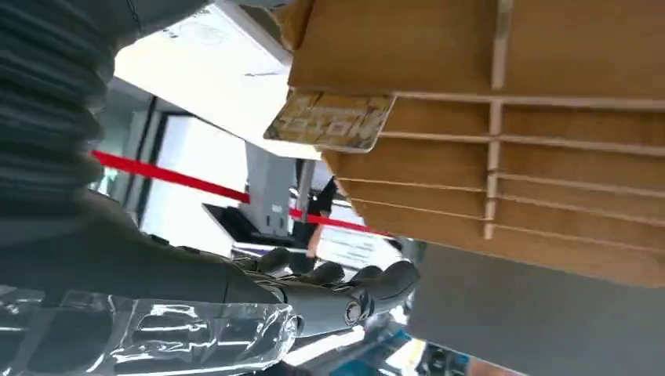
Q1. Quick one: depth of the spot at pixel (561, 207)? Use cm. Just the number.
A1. 17

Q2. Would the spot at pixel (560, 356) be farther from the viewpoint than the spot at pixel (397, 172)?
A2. yes

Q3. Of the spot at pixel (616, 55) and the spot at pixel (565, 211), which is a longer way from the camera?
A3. spot at pixel (565, 211)

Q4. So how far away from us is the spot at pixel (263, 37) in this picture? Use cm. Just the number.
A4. 24

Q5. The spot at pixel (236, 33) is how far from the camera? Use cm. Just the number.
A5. 23

